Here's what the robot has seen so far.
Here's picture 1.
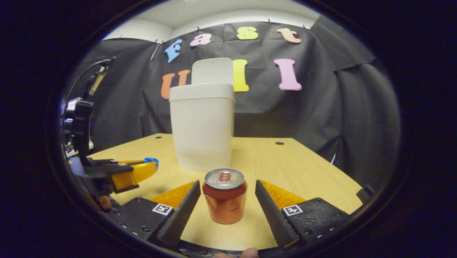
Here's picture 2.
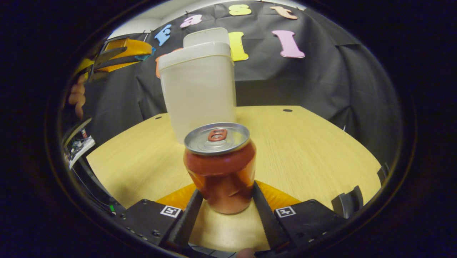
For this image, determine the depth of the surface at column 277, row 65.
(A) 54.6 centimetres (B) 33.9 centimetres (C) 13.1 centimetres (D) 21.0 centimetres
A
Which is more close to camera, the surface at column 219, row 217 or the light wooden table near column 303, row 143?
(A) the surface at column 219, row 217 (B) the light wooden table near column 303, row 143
A
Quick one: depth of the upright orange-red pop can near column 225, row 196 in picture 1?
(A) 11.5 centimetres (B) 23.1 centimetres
A
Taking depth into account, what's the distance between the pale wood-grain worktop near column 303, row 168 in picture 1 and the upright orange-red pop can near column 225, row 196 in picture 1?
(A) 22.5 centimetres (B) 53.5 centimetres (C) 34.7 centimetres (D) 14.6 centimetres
C
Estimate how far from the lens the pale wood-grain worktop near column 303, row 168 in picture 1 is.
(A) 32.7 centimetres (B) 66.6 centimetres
A
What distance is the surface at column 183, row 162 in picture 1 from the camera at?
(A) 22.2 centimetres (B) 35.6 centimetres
B
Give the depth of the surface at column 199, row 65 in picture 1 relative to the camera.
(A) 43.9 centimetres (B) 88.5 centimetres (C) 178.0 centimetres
A
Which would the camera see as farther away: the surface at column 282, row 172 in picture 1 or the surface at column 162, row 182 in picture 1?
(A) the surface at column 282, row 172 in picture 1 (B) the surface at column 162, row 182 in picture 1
A
